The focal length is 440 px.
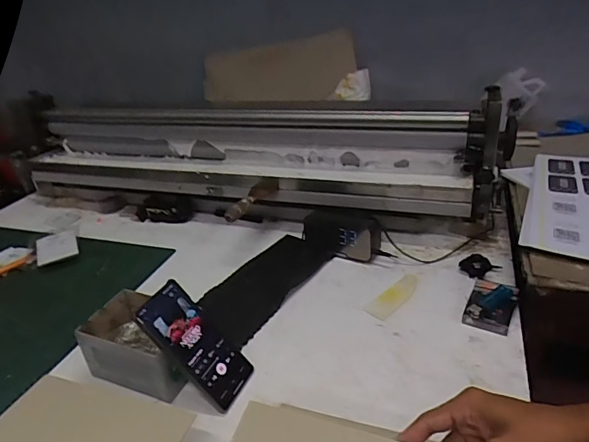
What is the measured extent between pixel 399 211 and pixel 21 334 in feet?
2.18

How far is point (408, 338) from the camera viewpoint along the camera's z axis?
0.61m

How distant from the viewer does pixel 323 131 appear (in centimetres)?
87.6

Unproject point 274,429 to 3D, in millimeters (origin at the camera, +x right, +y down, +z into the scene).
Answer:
(-19, 193, 404)

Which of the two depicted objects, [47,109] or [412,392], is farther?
[47,109]

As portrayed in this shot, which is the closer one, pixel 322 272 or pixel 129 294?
pixel 129 294

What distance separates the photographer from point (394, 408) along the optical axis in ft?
1.68

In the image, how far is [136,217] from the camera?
41.81 inches

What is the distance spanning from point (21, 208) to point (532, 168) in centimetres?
126.8

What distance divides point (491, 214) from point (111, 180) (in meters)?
0.88

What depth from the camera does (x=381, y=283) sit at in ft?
2.42

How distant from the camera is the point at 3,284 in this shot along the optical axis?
83.2cm

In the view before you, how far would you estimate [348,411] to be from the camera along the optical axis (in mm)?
515

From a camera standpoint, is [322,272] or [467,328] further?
[322,272]

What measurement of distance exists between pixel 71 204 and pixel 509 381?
3.636ft

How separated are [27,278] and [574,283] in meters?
0.91

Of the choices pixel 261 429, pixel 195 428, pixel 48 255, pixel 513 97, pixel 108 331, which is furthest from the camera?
pixel 513 97

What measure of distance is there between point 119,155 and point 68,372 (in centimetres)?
72.9

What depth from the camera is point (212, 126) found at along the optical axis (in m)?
0.99

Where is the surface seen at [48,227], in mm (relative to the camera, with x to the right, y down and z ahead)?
(-614, 15, 1089)

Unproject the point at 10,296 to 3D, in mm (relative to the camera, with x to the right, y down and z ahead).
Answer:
(-513, 136, 789)

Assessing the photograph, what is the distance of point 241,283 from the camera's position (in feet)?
2.48

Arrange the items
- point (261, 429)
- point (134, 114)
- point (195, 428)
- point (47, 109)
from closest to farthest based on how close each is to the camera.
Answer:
1. point (261, 429)
2. point (195, 428)
3. point (134, 114)
4. point (47, 109)
